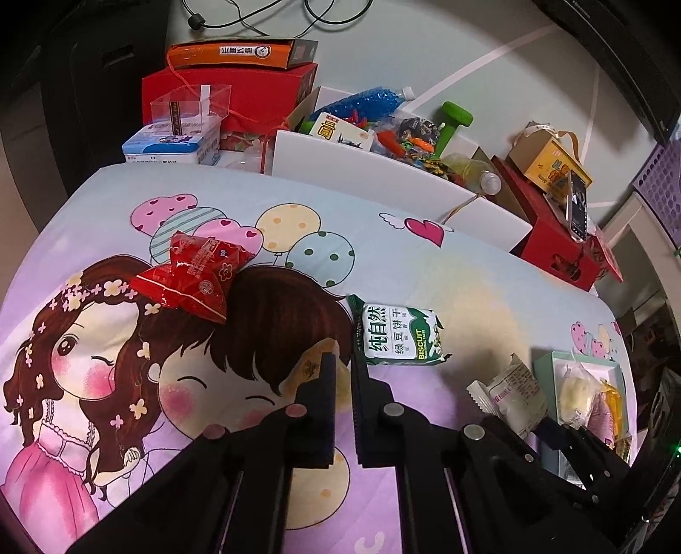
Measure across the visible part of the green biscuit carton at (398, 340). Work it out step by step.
Real size ≈ 4.3 cm
Edges: (398, 306), (398, 364)
Apparent size = 364 - 306 = 58 px
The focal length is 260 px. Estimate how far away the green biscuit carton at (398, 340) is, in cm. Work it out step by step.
Depth = focal length · real size / apparent size = 260 · 4.3 / 58 = 19.3 cm
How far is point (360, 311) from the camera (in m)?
0.189
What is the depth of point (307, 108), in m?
0.419
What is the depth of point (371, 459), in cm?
6.4
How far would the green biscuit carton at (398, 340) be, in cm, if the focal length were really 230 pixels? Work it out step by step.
Depth = focal length · real size / apparent size = 230 · 4.3 / 58 = 17.1 cm
